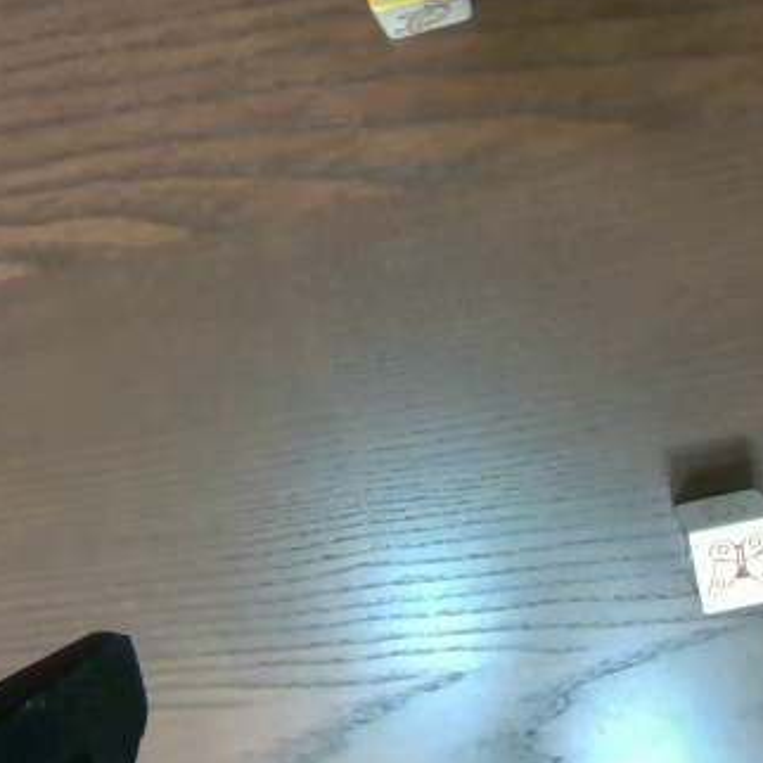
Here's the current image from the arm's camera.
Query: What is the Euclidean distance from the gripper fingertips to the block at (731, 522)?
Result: Approx. 172 mm
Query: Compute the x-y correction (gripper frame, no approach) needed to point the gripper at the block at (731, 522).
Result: Right by 79 mm, down by 71 mm
